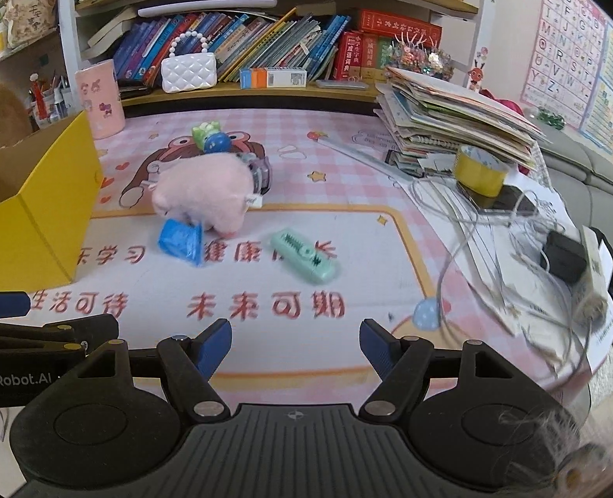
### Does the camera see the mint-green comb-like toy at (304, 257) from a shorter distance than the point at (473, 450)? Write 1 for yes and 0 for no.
0

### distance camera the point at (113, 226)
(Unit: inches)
Roughly 11.8 in from the viewpoint.

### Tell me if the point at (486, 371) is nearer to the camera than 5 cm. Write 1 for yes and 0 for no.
0

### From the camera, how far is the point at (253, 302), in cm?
Approximately 25.0 cm.

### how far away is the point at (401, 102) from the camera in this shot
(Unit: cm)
It's about 46.5 cm away.

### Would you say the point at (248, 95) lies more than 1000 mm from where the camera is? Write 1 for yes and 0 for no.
0

